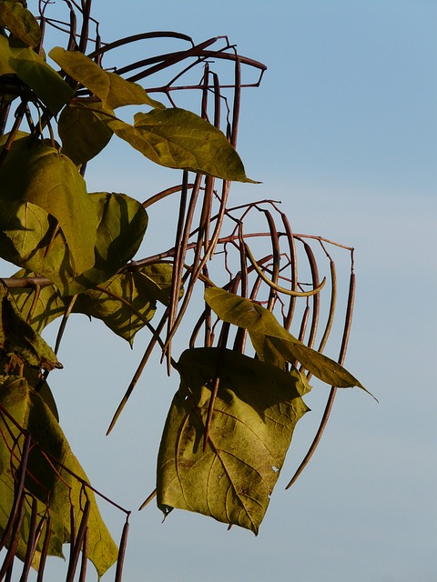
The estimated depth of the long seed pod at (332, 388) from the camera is 6 ft.
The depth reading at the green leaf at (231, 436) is 6 ft.
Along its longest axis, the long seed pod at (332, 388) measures 1 ft.
